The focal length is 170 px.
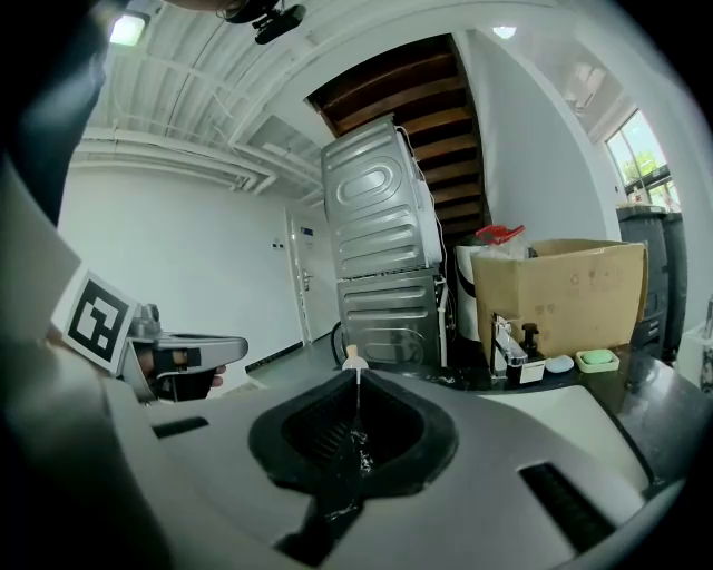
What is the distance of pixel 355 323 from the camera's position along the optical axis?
877 millimetres

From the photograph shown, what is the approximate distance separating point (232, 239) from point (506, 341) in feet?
7.750

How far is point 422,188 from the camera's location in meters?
0.759

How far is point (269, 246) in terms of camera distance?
2.072 meters

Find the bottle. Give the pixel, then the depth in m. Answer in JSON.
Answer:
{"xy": [354, 357], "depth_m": 0.462}

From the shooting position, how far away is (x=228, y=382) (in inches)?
54.94

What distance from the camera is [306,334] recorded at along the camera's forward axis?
7.952 ft

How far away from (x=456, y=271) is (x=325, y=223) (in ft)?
8.167

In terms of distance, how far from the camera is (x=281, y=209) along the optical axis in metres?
2.261

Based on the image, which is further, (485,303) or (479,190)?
(479,190)

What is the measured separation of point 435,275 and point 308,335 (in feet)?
7.305

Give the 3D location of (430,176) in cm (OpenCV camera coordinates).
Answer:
(76.1, -117.1, 153.6)

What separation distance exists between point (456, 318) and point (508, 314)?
1.077 meters

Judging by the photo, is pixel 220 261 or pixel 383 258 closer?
pixel 383 258

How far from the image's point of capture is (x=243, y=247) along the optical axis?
1769mm

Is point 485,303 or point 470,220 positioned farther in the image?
point 470,220

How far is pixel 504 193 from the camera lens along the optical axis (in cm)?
122.6

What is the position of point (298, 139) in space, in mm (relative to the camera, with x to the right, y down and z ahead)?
(-713, -1705, 1532)
